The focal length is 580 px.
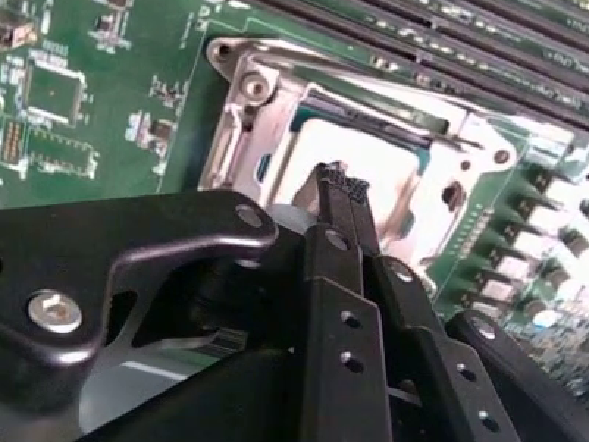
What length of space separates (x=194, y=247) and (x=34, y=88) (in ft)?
0.36

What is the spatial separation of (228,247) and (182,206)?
1.2 cm

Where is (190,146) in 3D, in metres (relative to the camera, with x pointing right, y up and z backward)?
(-0.033, 0.024, -0.187)

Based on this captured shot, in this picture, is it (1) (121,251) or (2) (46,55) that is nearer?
(1) (121,251)

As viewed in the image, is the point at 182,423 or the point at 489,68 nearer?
the point at 182,423

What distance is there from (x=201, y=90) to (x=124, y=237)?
9.8 centimetres

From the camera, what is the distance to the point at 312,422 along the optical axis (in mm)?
69

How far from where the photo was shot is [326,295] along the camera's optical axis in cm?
9.6

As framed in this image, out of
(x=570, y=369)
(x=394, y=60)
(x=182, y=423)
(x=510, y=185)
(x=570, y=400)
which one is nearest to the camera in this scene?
(x=182, y=423)

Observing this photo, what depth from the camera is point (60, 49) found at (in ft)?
0.57

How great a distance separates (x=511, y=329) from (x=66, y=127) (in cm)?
17.6

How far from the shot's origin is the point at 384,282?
4.73 inches

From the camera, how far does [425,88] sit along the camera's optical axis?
0.18 metres

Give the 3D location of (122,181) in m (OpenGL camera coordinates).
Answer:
(-0.057, 0.013, -0.192)

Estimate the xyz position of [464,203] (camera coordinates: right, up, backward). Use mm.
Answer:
(56, 6, -191)

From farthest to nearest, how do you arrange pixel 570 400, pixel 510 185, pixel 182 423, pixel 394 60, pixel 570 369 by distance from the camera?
pixel 570 369, pixel 510 185, pixel 394 60, pixel 570 400, pixel 182 423

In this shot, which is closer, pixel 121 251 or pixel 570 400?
pixel 121 251

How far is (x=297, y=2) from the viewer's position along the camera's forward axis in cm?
16.5

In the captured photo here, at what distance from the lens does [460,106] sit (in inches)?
7.12

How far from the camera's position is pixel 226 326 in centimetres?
11.0

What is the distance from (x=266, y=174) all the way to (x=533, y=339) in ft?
0.42

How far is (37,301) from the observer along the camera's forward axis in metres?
0.07

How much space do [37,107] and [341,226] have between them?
10.8 cm
